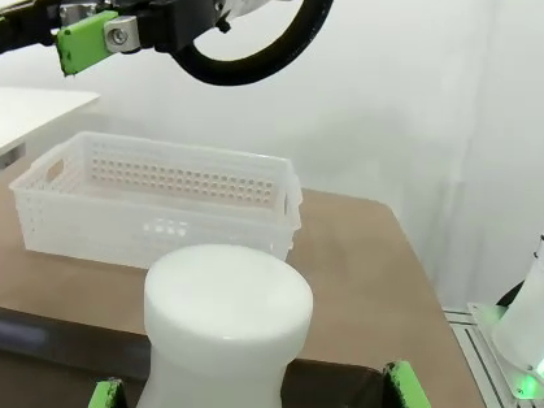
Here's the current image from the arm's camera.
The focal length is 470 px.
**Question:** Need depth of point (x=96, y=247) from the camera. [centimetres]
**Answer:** It's 44.0 cm away.

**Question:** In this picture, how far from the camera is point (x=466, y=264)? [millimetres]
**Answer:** Depth: 1513 mm.

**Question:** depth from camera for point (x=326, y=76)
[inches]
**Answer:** Depth: 51.2 in.

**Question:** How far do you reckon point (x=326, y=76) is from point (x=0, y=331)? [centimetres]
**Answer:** 115.4 cm or so.

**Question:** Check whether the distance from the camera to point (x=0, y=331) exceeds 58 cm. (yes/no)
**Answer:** No.

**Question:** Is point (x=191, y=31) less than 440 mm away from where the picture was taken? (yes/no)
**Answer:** Yes.

